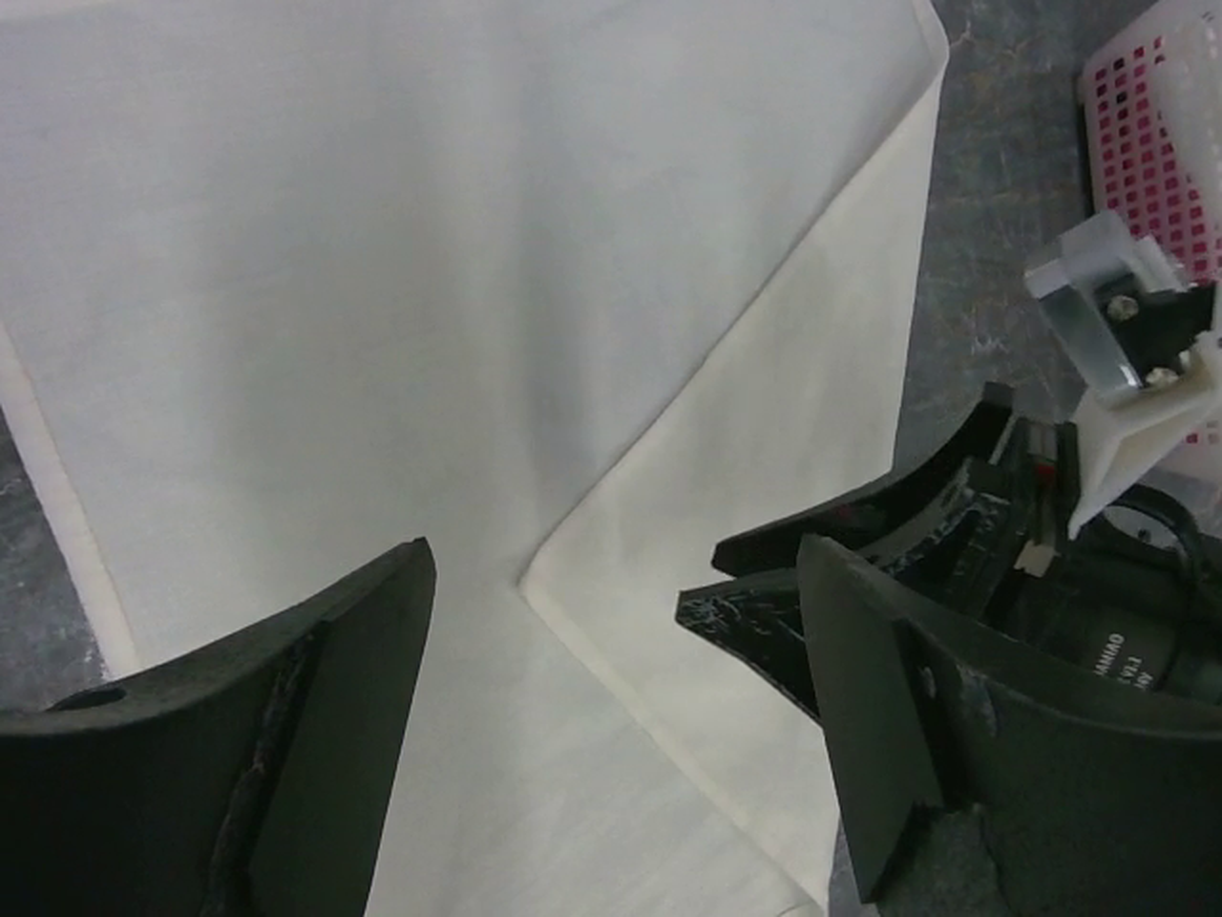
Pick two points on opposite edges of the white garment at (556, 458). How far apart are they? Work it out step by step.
Actual size ≈ 39.0 cm
Endpoints: (25, 458), (888, 458)
Size in the image = 888 − 25 = 863 px
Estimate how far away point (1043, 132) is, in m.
0.490
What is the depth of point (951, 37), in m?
0.447
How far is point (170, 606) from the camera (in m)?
0.262
